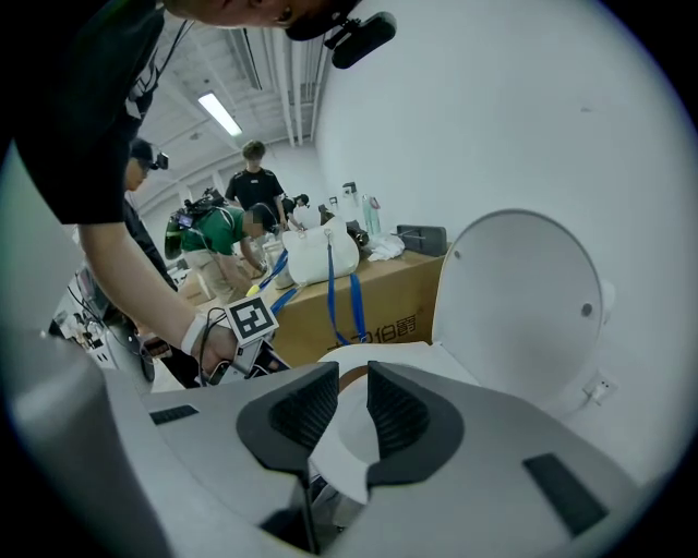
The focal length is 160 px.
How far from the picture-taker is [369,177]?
119.9cm

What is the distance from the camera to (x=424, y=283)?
537 millimetres

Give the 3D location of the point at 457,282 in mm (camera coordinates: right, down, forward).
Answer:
(260, 10, 365)

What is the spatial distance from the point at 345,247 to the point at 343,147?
1657mm

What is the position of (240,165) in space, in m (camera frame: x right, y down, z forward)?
(-2.425, -2.496, 2.824)

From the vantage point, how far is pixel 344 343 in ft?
1.712

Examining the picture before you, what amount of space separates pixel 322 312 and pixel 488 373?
0.456 metres

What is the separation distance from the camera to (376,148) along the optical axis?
94.5cm

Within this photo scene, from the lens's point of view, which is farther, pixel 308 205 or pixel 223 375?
pixel 308 205

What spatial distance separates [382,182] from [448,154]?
61.2 centimetres

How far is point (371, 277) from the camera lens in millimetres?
486

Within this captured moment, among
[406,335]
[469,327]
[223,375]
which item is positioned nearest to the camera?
[223,375]

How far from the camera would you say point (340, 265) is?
53.9cm

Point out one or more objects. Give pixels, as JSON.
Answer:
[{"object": "seat", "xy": [382, 355]}]

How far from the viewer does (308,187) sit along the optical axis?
3176 millimetres

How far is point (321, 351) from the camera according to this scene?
0.517 m

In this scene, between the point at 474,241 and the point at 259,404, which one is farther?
the point at 474,241

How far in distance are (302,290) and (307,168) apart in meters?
3.571
